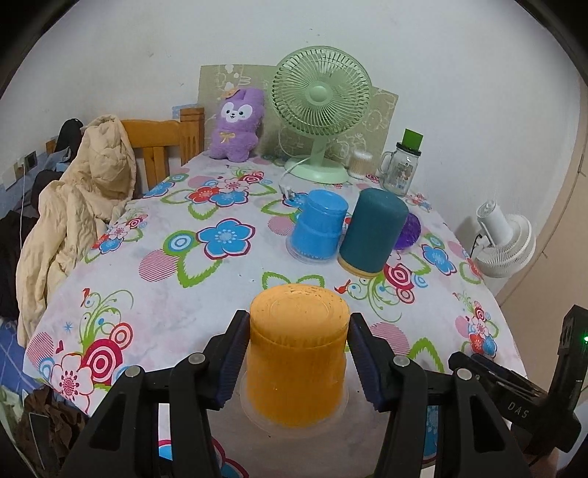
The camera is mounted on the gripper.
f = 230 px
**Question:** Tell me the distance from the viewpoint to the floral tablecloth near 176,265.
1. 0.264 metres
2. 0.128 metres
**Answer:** 1

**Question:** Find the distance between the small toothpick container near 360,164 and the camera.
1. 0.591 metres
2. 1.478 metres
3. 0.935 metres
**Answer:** 1

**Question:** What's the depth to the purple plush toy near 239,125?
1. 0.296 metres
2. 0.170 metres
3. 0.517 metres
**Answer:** 3

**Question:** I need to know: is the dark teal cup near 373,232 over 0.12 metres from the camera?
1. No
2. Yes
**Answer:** 2

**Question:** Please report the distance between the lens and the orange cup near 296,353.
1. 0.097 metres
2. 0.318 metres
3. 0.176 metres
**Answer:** 1

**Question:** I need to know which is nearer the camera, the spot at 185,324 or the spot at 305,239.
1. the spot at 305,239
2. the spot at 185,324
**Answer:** 2

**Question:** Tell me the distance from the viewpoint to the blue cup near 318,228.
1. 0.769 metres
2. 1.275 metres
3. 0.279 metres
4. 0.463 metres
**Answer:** 3

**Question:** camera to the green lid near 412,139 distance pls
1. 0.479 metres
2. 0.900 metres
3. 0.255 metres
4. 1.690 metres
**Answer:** 1

